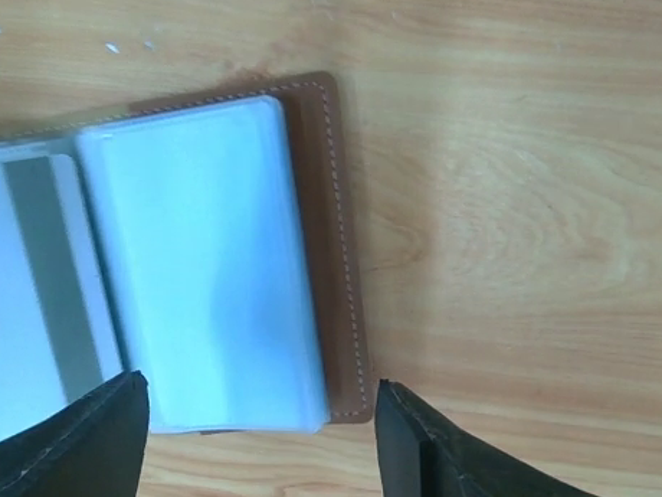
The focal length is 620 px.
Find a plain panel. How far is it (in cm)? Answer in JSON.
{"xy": [205, 261], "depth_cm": 17.1}
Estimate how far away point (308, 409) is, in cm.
18.5
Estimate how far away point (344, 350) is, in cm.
19.3
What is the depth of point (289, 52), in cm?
16.7
